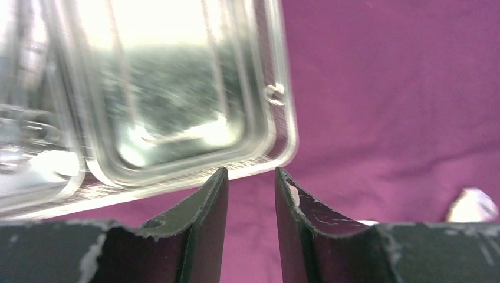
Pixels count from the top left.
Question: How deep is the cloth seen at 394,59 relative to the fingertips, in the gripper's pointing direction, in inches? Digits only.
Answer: 9.6

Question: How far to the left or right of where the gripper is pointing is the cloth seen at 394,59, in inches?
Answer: right: 8.2

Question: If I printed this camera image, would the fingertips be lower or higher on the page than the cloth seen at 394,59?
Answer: lower

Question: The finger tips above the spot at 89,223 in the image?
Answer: yes

